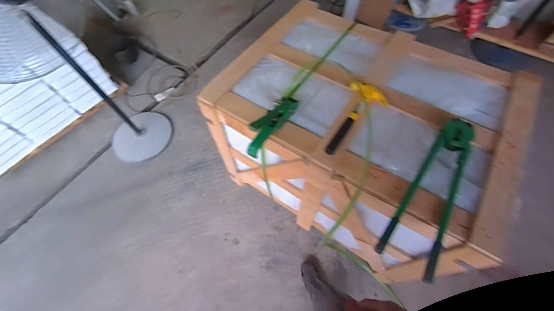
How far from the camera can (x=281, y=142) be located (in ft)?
2.727

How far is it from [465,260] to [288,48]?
98.1cm

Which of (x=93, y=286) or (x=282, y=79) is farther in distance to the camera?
(x=93, y=286)

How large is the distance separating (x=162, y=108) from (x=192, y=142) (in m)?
0.337

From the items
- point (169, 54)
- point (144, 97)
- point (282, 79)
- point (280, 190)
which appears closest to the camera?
point (282, 79)

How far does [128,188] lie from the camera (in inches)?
66.12

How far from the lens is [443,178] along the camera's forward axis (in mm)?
764

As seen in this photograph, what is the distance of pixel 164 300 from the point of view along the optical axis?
1.383 metres

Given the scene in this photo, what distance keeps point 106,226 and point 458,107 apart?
198.3cm

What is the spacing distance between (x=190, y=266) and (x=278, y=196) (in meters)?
0.720

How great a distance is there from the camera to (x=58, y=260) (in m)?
1.536

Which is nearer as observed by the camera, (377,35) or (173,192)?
(377,35)

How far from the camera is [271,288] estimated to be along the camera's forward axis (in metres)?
1.359

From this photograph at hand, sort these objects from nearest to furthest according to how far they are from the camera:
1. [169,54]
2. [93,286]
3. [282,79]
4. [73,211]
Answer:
[282,79], [93,286], [73,211], [169,54]

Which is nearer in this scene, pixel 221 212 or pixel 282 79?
pixel 282 79

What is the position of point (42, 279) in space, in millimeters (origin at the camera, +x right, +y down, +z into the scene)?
(-1395, 737, 1499)

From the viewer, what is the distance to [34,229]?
63.83 inches

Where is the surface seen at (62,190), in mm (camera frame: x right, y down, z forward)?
(-1476, 244, 1735)

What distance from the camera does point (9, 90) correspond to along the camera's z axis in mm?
1519

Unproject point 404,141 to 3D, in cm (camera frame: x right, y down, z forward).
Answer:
(42.6, -4.7, 84.0)

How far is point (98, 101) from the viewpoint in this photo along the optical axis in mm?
1948

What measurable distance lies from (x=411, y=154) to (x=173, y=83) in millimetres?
1936

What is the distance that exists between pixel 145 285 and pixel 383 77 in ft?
5.364
